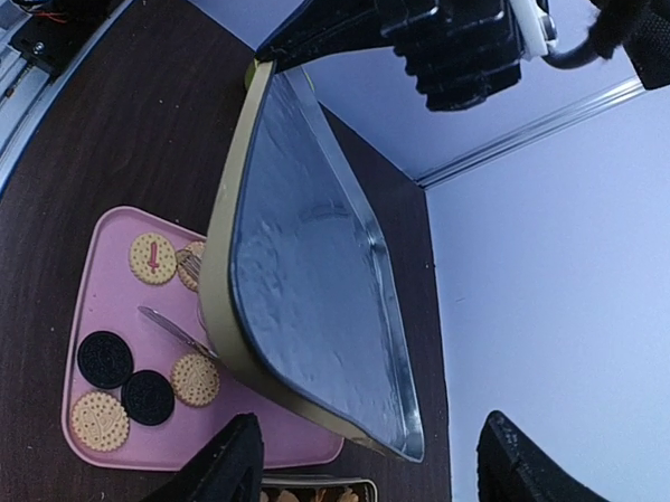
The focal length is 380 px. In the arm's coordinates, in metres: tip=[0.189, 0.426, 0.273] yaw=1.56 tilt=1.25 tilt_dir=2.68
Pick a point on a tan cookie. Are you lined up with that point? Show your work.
Tan cookie: at (101, 423)
Where the gripper would land if it went straight down: (111, 422)
Gap right in the picture ≈ -0.007 m
Gap up in the picture ≈ -0.002 m
Picture right, in the arm's axes = (cos(yaw), sin(yaw)) = (cos(1.56), sin(1.56)) = (0.011, 1.000)
Picture up, in the arm's axes = (-sin(yaw), cos(yaw)) = (-1.000, 0.011)
Move = gap right × picture right + gap up × picture up = -0.007 × (0.011, 1.000) + (-0.002) × (-1.000, 0.011) = (0.002, -0.007) m
Target = tip + move = (0.189, 0.426) + (0.002, -0.007) = (0.191, 0.419) m
Distance to move = √(0.002² + (-0.007)²) = 0.007 m
Lined up (within 0.02 m)? 0.007 < 0.02, so yes
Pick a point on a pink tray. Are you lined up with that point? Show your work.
Pink tray: at (110, 295)
Where the gripper would land if it went straight down: (111, 422)
Gap right in the picture ≈ -0.022 m
Gap up in the picture ≈ 0.102 m
Picture right, in the arm's axes = (cos(yaw), sin(yaw)) = (cos(1.56), sin(1.56)) = (0.011, 1.000)
Picture up, in the arm's axes = (-sin(yaw), cos(yaw)) = (-1.000, 0.011)
Move = gap right × picture right + gap up × picture up = -0.022 × (0.011, 1.000) + 0.102 × (-1.000, 0.011) = (-0.102, -0.021) m
Target = tip + move = (0.189, 0.426) + (-0.102, -0.021) = (0.087, 0.405) m
Distance to move = √((-0.102)² + (-0.021)²) = 0.104 m
Lined up (within 0.02 m)? 0.104 ≥ 0.02, so no
